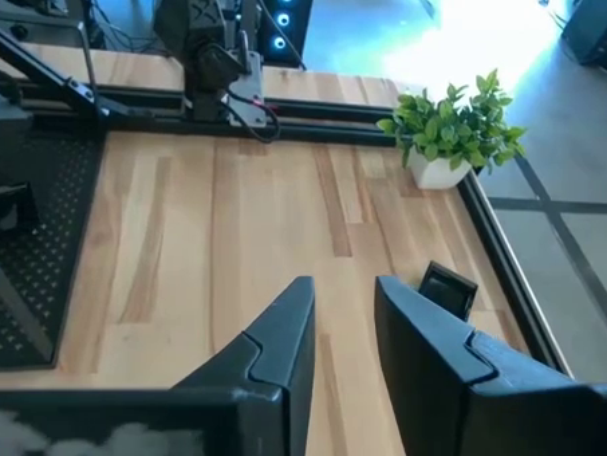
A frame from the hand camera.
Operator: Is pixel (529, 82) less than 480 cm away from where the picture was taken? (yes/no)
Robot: Yes.
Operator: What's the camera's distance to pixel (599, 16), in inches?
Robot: The camera is 110.9 in from pixel (599, 16).
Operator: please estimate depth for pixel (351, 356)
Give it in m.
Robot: 0.444 m from the camera.
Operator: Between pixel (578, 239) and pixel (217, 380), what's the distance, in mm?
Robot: 2156 mm or so.
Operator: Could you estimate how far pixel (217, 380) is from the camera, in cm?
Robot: I'd estimate 6.0 cm.
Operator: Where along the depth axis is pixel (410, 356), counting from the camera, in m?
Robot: About 0.079 m from the camera.
